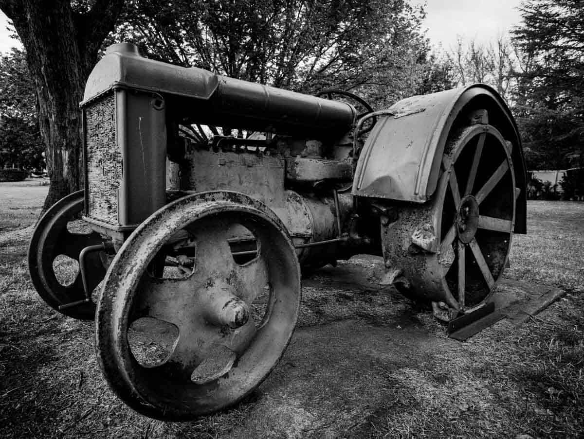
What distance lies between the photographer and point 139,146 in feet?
5.91

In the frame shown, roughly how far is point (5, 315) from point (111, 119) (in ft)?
6.42

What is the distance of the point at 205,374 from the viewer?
2.10 meters

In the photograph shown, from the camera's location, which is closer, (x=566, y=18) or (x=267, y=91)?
(x=267, y=91)

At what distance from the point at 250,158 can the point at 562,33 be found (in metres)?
14.5

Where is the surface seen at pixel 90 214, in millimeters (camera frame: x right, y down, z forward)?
(-1163, -31, 2240)

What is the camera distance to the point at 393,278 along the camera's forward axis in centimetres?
251

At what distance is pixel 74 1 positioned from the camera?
25.9ft

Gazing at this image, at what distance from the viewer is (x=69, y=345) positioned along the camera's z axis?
2375 millimetres

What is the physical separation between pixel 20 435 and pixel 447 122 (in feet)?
8.49

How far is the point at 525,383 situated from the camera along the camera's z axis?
202cm

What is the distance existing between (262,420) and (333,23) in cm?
985

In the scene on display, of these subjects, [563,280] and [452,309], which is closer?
[452,309]

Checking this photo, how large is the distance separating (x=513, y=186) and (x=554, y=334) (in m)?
1.10

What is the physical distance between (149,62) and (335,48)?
9.61m

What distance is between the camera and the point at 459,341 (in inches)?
99.3

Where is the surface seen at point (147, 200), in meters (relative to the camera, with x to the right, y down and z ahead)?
(-0.69, -0.09, 1.85)

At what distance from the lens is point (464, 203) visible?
2758 mm

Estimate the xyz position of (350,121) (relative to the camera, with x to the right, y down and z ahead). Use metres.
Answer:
(0.44, -0.74, 2.94)

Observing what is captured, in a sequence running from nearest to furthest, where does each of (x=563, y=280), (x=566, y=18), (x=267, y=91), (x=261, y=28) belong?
(x=267, y=91) → (x=563, y=280) → (x=261, y=28) → (x=566, y=18)

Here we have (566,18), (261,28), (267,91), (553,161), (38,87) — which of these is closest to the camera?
(267,91)

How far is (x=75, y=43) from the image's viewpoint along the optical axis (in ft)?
18.0

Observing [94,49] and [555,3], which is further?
[555,3]
